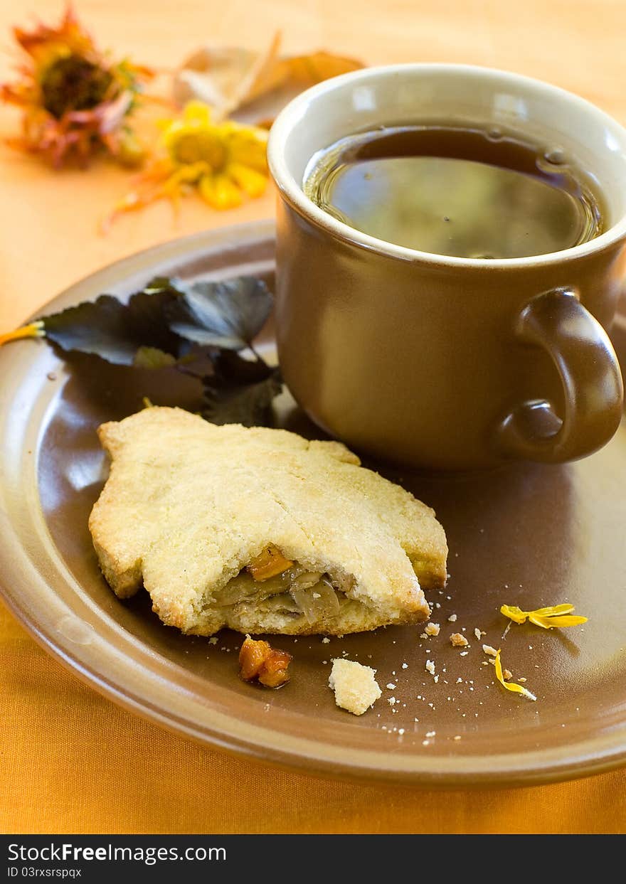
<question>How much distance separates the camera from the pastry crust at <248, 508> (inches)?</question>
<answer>14.4 inches</answer>
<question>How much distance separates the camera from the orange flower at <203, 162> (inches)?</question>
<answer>22.7 inches</answer>
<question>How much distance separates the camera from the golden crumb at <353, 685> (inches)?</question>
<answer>13.7 inches</answer>
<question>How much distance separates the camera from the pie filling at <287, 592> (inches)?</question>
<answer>14.4 inches</answer>
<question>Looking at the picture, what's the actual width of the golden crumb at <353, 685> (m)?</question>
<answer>0.011 meters</answer>
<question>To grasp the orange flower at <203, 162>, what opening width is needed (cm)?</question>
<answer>4.1 centimeters</answer>
